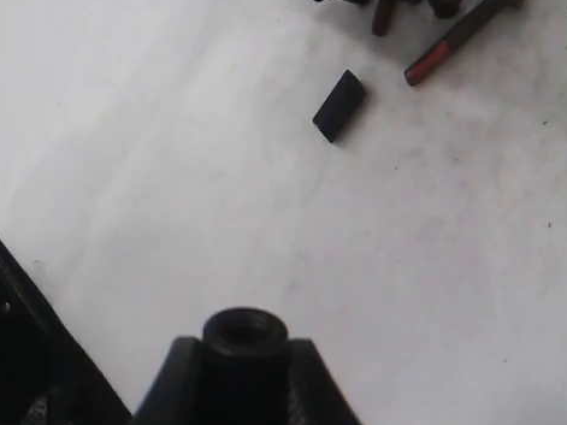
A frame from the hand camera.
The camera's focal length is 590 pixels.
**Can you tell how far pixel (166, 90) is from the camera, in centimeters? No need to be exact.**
~42 centimeters

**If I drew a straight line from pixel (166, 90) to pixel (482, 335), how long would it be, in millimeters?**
~265 millimeters

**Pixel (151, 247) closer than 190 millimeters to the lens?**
no

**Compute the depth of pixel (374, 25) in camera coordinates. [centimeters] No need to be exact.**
~34 centimeters

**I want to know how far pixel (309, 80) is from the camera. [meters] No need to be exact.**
~0.36 meters

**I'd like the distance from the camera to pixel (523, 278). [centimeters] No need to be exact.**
~29 centimeters

